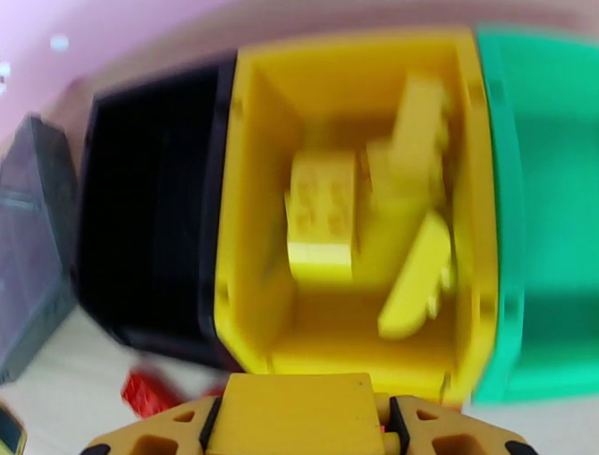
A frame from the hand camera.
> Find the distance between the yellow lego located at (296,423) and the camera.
7 centimetres
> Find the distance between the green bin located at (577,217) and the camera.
18 centimetres
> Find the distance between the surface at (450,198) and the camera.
18 centimetres
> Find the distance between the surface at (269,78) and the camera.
19 centimetres
